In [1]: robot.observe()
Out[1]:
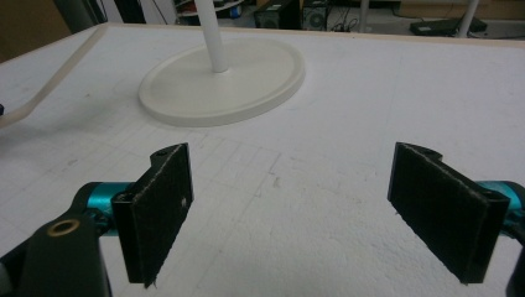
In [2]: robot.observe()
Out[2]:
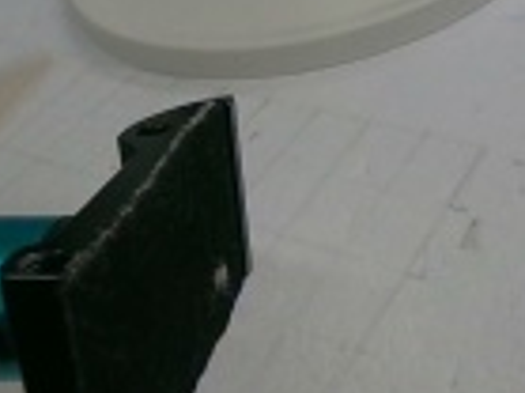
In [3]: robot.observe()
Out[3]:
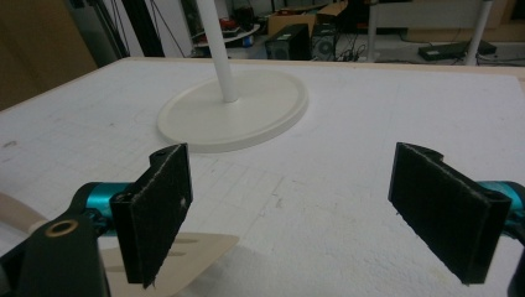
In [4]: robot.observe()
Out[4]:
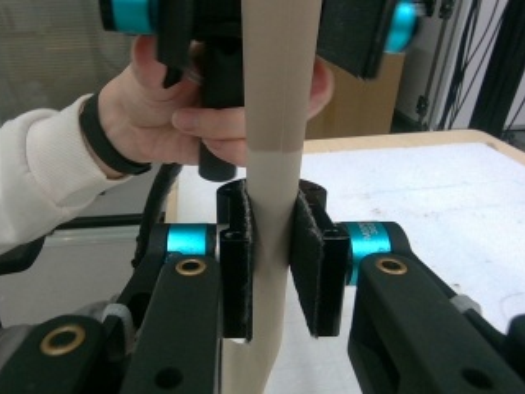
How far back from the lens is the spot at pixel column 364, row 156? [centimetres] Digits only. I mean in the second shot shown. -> 24.1
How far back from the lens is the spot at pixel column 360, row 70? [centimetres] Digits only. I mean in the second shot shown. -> 27.1
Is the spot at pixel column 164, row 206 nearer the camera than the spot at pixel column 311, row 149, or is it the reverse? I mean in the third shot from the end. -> spot at pixel column 164, row 206
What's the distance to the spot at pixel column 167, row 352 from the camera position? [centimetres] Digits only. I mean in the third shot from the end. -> 8.7
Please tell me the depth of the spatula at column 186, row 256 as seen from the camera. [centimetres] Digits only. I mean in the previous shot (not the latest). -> 17.9
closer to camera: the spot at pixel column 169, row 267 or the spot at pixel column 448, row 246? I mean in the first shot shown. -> spot at pixel column 448, row 246
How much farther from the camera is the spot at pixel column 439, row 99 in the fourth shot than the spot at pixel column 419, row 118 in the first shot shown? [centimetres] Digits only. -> 179.7
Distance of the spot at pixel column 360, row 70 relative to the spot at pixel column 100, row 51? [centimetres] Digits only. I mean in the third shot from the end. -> 10.8
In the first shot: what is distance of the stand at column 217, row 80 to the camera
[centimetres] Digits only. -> 32.1
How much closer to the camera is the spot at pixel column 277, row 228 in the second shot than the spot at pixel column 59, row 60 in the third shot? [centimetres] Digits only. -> 145.1
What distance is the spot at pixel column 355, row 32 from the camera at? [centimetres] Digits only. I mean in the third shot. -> 269.7
